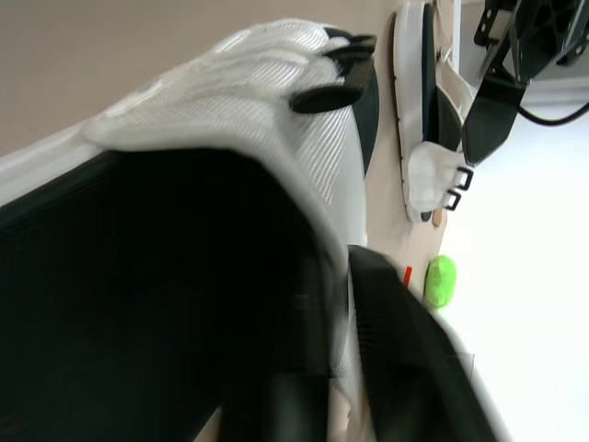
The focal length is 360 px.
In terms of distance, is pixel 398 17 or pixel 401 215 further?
pixel 401 215

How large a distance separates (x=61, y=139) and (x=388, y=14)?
0.868 ft

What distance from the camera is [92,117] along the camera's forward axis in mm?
86

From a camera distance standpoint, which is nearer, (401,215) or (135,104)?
(135,104)

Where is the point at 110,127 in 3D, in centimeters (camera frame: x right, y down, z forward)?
(-4.3, -2.2, 8.5)

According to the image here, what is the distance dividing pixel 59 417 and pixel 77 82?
0.080 metres

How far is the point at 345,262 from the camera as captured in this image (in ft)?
0.251

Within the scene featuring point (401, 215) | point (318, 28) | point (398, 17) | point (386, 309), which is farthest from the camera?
point (401, 215)

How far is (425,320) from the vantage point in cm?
6.6

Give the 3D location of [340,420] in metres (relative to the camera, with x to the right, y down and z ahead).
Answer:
(0.009, 0.041, 0.073)

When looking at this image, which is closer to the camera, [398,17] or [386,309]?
[386,309]

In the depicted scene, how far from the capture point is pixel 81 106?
8.4 cm

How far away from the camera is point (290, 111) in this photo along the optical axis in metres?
0.084

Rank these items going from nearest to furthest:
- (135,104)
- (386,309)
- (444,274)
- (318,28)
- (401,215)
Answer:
(386,309) < (135,104) < (318,28) < (401,215) < (444,274)

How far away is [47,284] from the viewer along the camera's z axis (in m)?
0.080

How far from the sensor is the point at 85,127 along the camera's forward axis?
3.32 inches

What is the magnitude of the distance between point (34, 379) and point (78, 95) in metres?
0.066

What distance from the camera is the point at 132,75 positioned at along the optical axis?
0.093m

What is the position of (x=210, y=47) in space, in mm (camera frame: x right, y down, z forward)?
(-26, -53, 109)

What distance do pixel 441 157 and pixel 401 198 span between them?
0.192 ft

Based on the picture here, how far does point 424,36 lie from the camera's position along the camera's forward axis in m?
0.291
